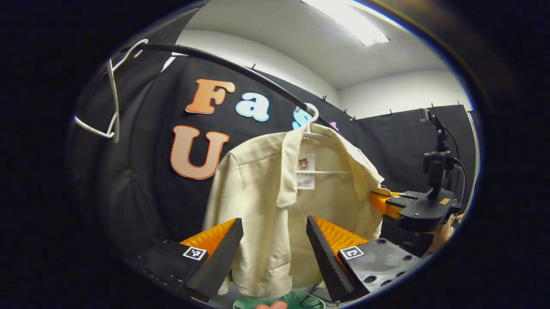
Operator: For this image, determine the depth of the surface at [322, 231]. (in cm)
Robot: 10.6
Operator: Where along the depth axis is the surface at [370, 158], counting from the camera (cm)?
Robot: 104.5
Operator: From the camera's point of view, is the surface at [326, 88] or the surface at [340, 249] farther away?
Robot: surface at [326, 88]
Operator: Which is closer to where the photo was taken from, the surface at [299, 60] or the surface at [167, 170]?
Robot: surface at [167, 170]
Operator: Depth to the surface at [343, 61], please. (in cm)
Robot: 159.0
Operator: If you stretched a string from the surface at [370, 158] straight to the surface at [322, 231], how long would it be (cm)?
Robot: 125.8
